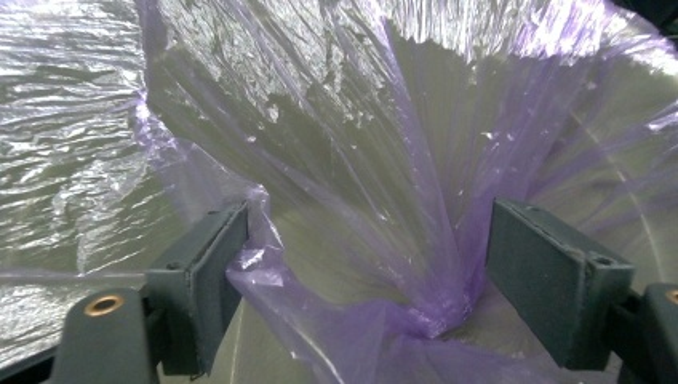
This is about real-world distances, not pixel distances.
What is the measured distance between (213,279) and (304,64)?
0.094 m

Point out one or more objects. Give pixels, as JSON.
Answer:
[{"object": "bag", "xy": [384, 240]}]

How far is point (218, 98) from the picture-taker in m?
0.142

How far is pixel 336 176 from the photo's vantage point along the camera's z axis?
0.149 metres

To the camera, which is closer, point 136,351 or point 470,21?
point 136,351

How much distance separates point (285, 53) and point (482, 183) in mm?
100

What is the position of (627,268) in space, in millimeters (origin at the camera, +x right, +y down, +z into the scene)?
(53, 14, 63)

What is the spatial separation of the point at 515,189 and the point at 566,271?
8.9 centimetres

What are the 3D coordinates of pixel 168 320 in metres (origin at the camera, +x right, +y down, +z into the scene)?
(-0.032, 0.024, 0.066)

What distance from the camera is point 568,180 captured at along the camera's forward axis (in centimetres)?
14.1

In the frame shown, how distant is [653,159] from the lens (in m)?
0.112

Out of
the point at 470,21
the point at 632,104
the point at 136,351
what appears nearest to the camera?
the point at 136,351

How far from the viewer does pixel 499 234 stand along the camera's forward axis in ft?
0.307

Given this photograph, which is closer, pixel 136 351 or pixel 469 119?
pixel 136 351

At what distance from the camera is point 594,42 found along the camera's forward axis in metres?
0.121

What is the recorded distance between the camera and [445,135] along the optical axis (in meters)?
0.151

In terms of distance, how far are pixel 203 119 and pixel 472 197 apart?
11.9 cm

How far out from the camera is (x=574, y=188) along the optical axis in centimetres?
13.9
